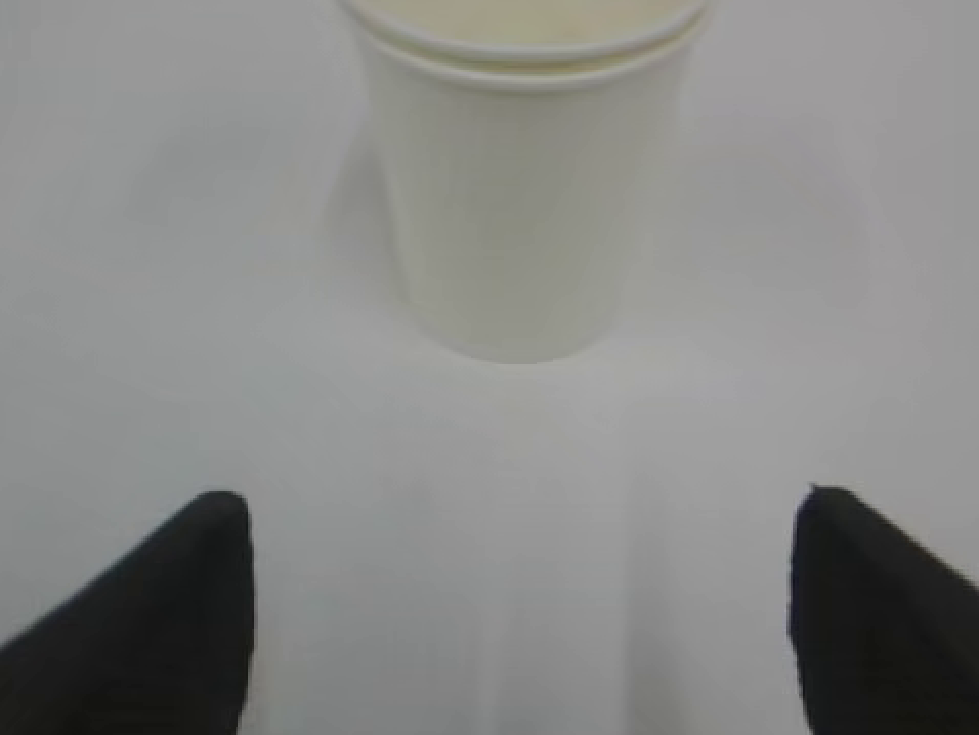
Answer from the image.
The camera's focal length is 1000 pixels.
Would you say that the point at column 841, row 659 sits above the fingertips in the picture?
no
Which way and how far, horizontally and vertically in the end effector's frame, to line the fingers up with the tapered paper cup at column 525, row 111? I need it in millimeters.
1 right; 41 up
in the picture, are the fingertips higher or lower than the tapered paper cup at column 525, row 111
lower
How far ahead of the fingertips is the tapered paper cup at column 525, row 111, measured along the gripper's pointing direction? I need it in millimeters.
72
